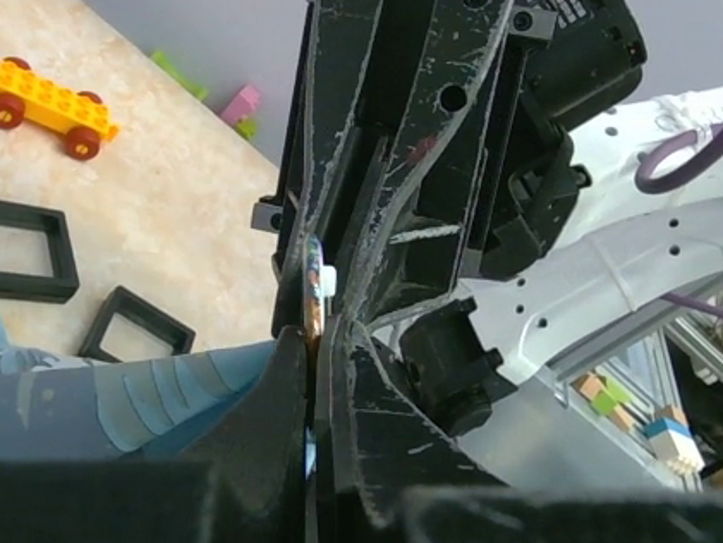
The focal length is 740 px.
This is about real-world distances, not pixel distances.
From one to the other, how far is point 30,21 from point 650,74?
1.998 ft

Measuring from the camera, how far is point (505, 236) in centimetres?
35.2

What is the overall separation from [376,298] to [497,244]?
0.159 m

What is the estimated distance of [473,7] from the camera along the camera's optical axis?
213 millimetres

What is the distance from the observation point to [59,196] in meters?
0.566

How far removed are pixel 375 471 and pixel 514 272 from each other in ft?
0.998

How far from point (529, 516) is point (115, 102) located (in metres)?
0.712

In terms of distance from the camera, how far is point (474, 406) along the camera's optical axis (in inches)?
22.40

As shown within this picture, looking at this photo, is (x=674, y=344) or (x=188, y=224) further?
(x=674, y=344)

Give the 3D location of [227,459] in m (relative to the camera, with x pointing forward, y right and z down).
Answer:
(0.080, -0.015, 0.020)

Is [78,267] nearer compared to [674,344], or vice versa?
[78,267]

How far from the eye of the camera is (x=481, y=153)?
237mm

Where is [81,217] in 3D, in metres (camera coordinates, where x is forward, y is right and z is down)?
(0.571, -0.220, -0.043)

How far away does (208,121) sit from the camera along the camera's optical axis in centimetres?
76.8

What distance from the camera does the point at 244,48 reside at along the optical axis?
81.1 cm

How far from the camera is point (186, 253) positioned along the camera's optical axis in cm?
63.0

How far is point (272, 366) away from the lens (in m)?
0.117

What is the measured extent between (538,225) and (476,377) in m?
0.209

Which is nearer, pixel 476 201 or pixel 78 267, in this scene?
pixel 476 201

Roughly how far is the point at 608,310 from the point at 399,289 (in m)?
0.347

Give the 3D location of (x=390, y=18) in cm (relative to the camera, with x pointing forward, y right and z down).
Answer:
(22.1, 0.9, -7.6)

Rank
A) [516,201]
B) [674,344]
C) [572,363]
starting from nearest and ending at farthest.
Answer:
[516,201] < [572,363] < [674,344]

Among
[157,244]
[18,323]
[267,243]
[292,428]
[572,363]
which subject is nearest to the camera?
[292,428]
